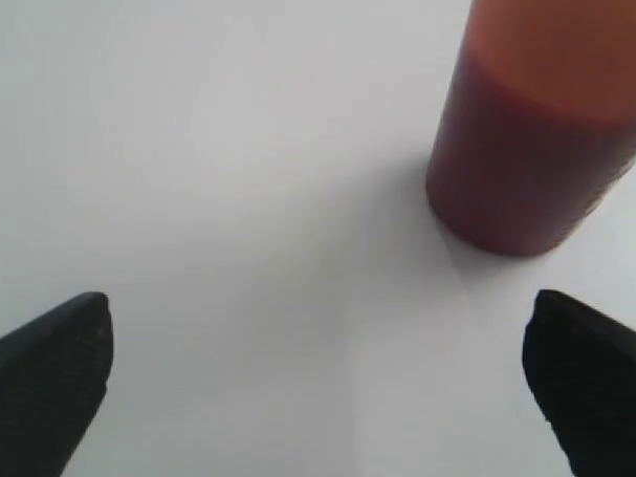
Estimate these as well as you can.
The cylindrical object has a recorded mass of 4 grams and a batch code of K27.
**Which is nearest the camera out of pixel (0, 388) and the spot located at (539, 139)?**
pixel (0, 388)

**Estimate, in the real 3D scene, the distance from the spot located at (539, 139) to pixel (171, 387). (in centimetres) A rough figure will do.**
16 cm

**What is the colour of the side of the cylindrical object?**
The side of the cylindrical object is dark red.

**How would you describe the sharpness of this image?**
Soft and somewhat blurry.

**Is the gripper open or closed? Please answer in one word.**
Open

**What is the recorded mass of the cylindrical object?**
The recorded mass of the cylindrical object is 4 grams.

